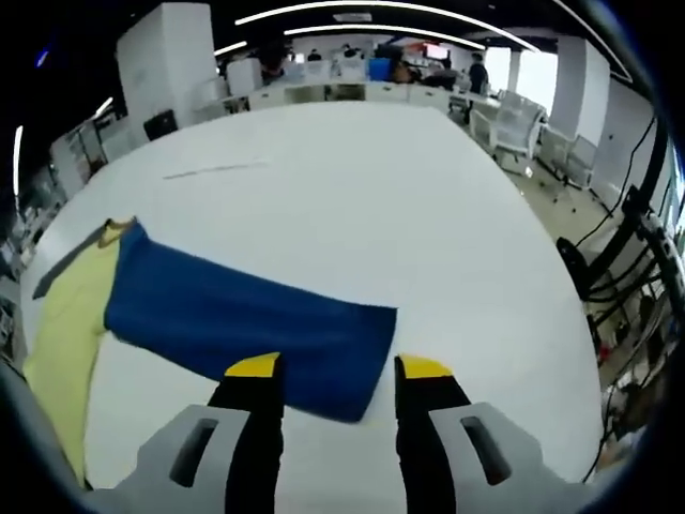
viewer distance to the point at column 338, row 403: 4.8 inches
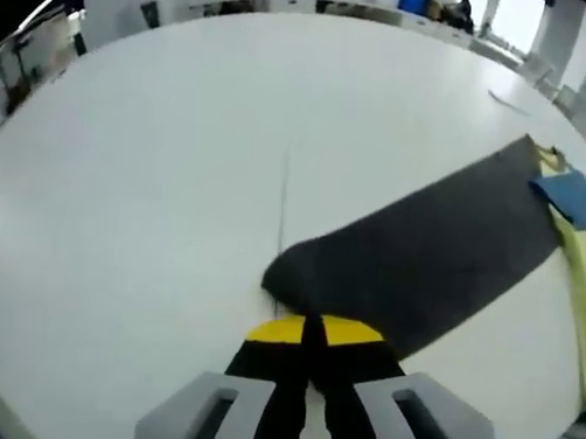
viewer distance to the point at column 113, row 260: 5.6 inches
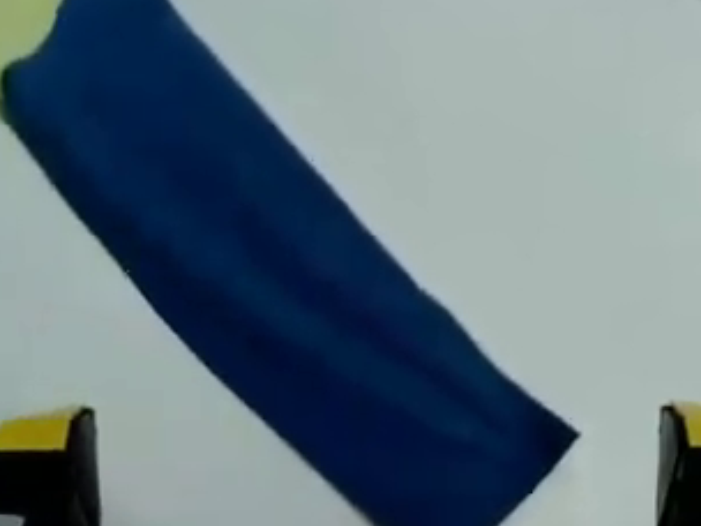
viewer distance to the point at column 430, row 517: 6.6 inches
